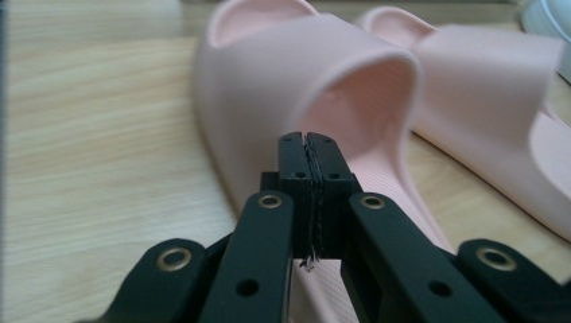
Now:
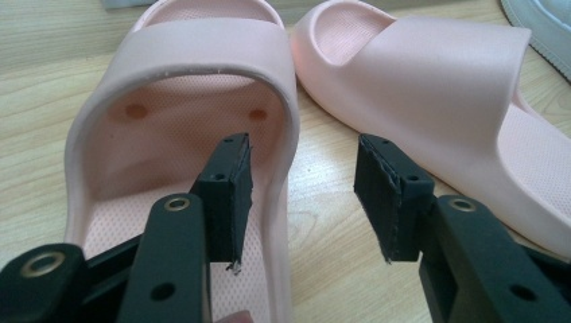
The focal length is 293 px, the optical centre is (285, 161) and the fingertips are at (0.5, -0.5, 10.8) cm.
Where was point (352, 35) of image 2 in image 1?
[398, 40]
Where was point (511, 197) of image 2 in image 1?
[537, 187]
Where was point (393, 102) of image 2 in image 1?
[439, 97]
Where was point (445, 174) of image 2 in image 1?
[478, 165]
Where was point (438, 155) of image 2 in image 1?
[474, 147]
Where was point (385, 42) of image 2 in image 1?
[435, 44]
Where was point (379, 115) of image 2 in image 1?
[428, 108]
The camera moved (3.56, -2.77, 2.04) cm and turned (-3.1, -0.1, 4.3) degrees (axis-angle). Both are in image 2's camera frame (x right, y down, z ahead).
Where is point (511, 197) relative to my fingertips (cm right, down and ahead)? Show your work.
In image 1: (537, 187)
Lens distortion: small
Corrected for the turn = (537, 187) rotated by (3.1, 0.1, -4.3) degrees = (538, 152)
Parallax in y = 152 - 197 = -45 px
Pixels from centre = 152 - 161 = -9 px
Depth = (focal length × move down - pixels from centre × move ahead) / parallax = (293 × (-2.77) - (-9) × 2.04) / (-45) = (-811.61 - (-18.36)) / (-45) = -793.25 / (-45) = 17.6 cm
Right of the camera = (x - centre x) × depth / focal length = (511 - 285) × 17.6 / 293 = 13.6 cm
Down from the camera = (y - centre y) × depth / focal length = (197 - 161) × 17.6 / 293 = 2.2 cm
Offset = (right, down, depth) - fingertips = (13.6, 2.2, 17.6) - (0.5, -0.5, 10.8) = (13.1, 2.7, 6.8) cm
Is that point where the fingertips would close? no
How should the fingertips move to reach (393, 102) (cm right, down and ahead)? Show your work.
In image 1: (439, 97)
Lens distortion: small
Corrected for the turn = (439, 97) rotated by (3.1, 0.1, -4.3) degrees = (436, 68)
Parallax in x = 436 - 393 = 43 px
Pixels from centre = 436 - 285 = 151 px
Depth = (focal length × move right - pixels from centre × move ahead) / parallax = (293 × 3.56 - 151 × 2.04) / 43 = (1043.08 - 308.04) / 43 = 735.04 / 43 = 17.1 cm
Right of the camera = (x - centre x) × depth / focal length = (393 - 285) × 17.1 / 293 = 6.3 cm
Down from the camera = (y - centre y) × depth / focal length = (102 - 161) × 17.1 / 293 = -3.4 cm
Offset = (right, down, depth) - fingertips = (6.3, -3.4, 17.1) - (0.5, -0.5, 10.8) = (5.8, -2.9, 6.3) cm
Is that point where the fingertips would close? no
